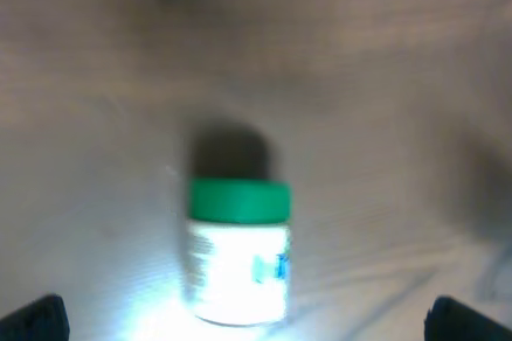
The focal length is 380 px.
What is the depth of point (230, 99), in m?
0.28
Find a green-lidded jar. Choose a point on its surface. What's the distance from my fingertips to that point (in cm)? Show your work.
Where the fingertips would meet: pixel (240, 318), depth ≈ 9.5 cm
Green-lidded jar: pixel (239, 207), depth ≈ 22.1 cm
Forward = object depth − fingertip depth = 22.1 − 9.5 = 12.6 cm
Right of the fingertips ≈ -0.2 cm
Down from the fingertips ≈ -2.0 cm
Total distance = √(forward² + right² + down²) = √(12.6² + (-0.2)² + (-2.0)²) = 12.8 cm
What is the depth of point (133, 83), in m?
0.27
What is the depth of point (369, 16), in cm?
29.1
